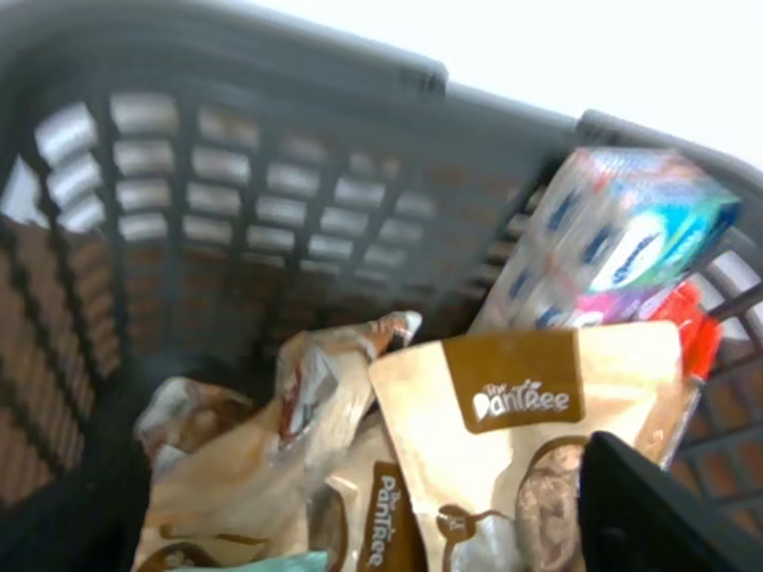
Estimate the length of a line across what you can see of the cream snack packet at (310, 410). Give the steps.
Physical span ~ 17.2 cm
Endpoints: (186, 544), (402, 313)
Apparent span = sqrt((402 - 186)**2 + (544 - 313)**2) = 316 px
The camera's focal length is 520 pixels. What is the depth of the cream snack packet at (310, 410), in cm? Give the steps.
Depth = focal length * physical span / apparent span = 520 * 17.2 / 316 = 28.3 cm
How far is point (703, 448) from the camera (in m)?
0.321
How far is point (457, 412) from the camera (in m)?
0.298
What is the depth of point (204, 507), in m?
0.277
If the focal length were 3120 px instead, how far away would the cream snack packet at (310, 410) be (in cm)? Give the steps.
Depth = focal length * physical span / apparent span = 3120 * 17.2 / 316 = 169.8 cm
